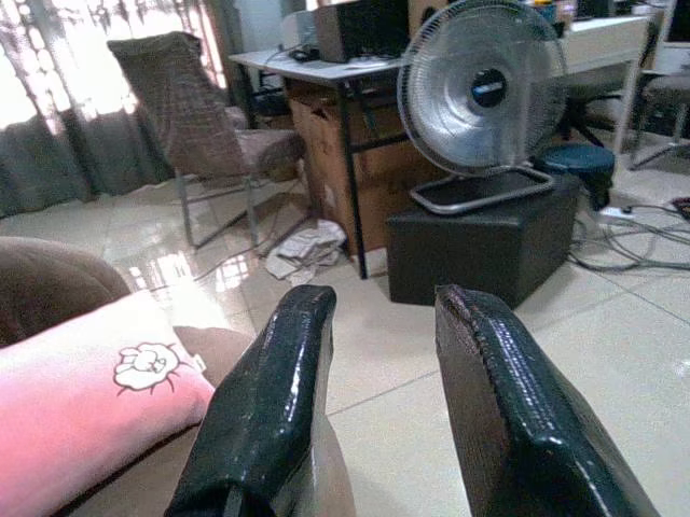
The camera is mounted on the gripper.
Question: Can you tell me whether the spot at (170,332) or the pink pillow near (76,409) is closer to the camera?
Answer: The pink pillow near (76,409).

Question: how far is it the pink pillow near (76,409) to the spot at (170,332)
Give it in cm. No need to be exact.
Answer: 16 centimeters.

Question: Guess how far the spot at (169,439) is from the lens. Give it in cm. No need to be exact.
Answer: 59 centimeters.

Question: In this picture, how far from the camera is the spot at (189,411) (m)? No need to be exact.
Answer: 0.58 meters.

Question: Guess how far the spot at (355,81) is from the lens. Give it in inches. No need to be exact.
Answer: 49 inches.

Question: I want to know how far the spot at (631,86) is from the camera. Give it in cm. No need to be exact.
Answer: 158 centimeters.

